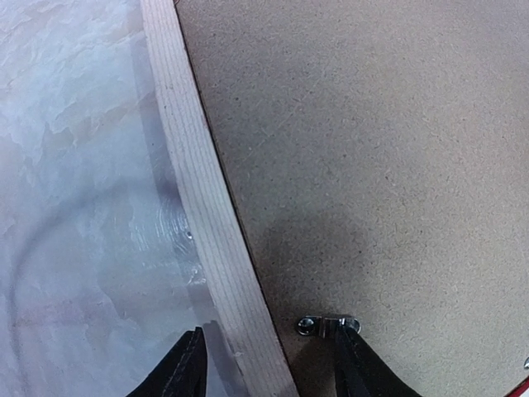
how much do we translate the arm in the plane at right angles to the fingers to target the small metal clip at column 311, row 326 right 0.016 m, then up 0.002 m
How far forward until the jaws are level with the small metal clip at column 311, row 326? 0.006 m
